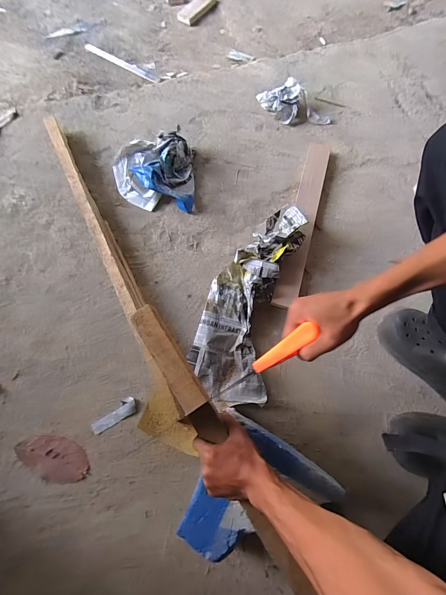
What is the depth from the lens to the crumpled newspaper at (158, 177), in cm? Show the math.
Edges: (177, 131), (177, 207)
Real size across the line of sight ≈ 18.8 cm
Size in pixels = 207 - 131 = 76 px
Focal length ≈ 290 px
Depth = focal length · real size / size in pixels = 290 · 18.8 / 76 = 71.7 cm
